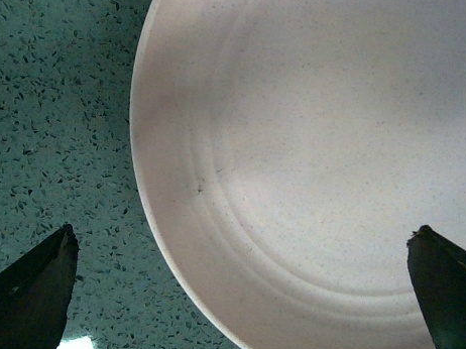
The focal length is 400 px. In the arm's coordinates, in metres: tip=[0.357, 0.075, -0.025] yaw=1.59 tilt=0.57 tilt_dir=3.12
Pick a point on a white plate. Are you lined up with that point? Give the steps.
White plate: at (330, 89)
Where the gripper would land: (219, 214)
Offset right in the picture ≈ 0.047 m
Offset up in the picture ≈ 0.054 m
Picture right, in the arm's axes = (cos(yaw), sin(yaw)) = (cos(1.59), sin(1.59)) = (-0.019, 1.000)
Picture up, in the arm's axes = (-sin(yaw), cos(yaw)) = (-1.000, -0.019)
Move = offset right × picture right + offset up × picture up = 0.047 × (-0.019, 1.000) + 0.054 × (-1.000, -0.019) = (-0.055, 0.046) m
Goal = tip + move = (0.357, 0.075) + (-0.055, 0.046) = (0.302, 0.121) m
Distance to move = √((-0.055)² + 0.046²) = 0.072 m
Lined up (within 0.02 m)? 0.072 ≥ 0.02, so no
